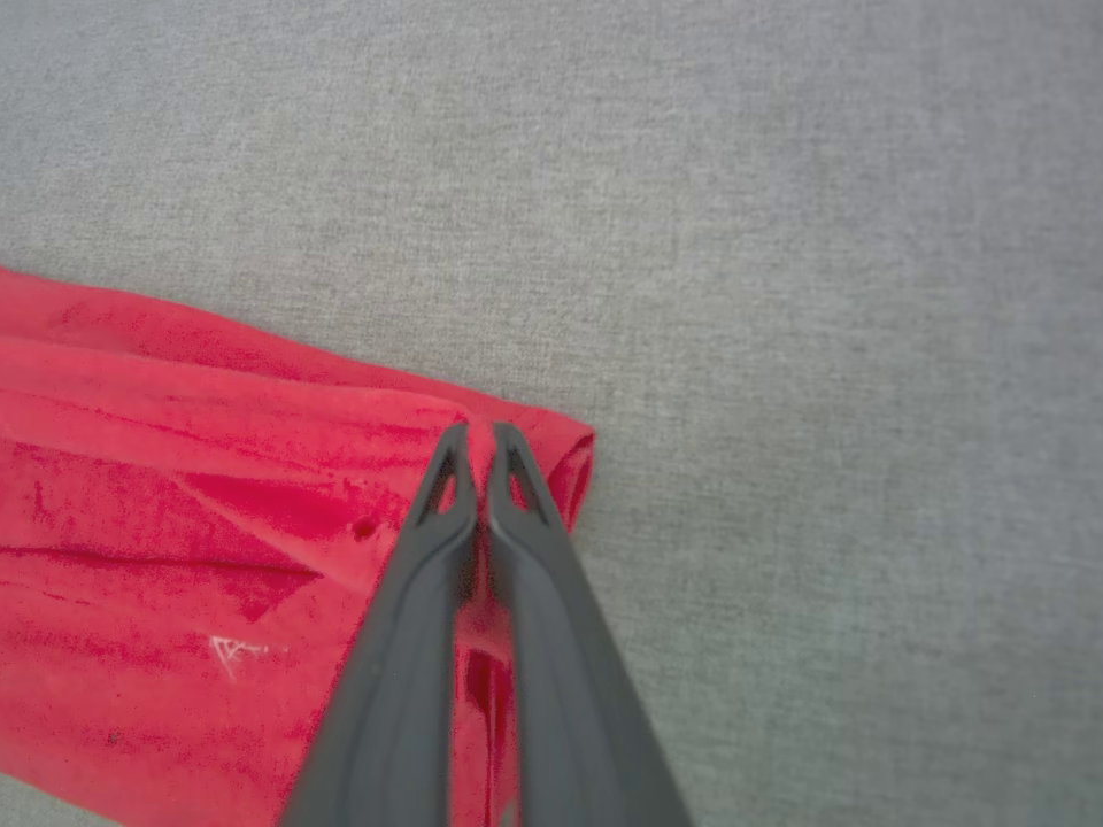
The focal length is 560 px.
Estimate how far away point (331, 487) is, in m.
0.155
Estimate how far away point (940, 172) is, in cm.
14.3
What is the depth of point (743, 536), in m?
0.135
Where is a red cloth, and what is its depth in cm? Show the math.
Location: (115, 484)
Edge pixels: (42, 788), (180, 306)
Size in pixels = √((180 - 42)² + (788 - 306)²) = 501 px
Physical size ≈ 15.7 cm
Depth = focal length · physical size / size in pixels = 560 · 15.7 / 501 = 17.5 cm
